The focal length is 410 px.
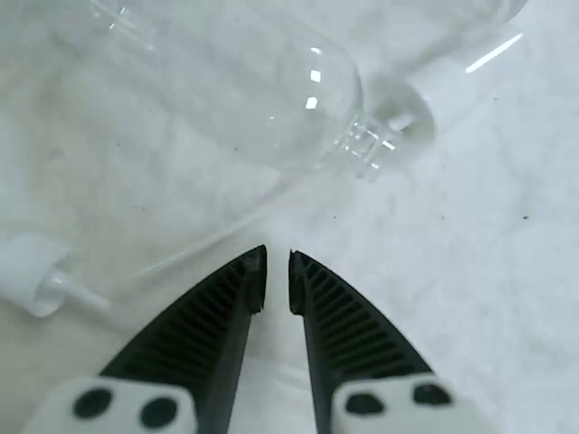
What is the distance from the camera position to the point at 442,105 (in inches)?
5.47

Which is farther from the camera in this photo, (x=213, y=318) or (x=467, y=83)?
(x=467, y=83)

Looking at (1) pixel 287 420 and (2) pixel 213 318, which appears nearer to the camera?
(2) pixel 213 318

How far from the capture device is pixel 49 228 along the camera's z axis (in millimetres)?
150

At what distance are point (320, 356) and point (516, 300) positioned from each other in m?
0.088

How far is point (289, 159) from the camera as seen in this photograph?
149mm

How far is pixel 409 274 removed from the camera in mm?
146

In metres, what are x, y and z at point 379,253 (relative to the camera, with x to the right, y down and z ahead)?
(0.029, 0.013, 0.147)

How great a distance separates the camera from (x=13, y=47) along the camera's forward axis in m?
0.152

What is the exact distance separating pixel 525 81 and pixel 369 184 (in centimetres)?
7.0

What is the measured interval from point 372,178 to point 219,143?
0.058 metres

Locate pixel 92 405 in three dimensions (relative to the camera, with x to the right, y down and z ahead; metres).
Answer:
(-0.036, 0.033, 0.072)

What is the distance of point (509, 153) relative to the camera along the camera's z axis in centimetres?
14.9

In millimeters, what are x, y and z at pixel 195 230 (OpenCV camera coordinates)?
(-38, 5, 152)

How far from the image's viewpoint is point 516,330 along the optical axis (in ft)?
0.468

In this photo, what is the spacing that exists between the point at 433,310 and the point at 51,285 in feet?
0.443

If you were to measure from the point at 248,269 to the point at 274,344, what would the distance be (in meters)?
0.036

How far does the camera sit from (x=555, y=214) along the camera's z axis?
14.8 centimetres

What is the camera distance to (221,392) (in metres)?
0.089

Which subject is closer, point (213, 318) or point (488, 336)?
point (213, 318)

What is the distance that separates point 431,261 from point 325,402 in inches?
3.09
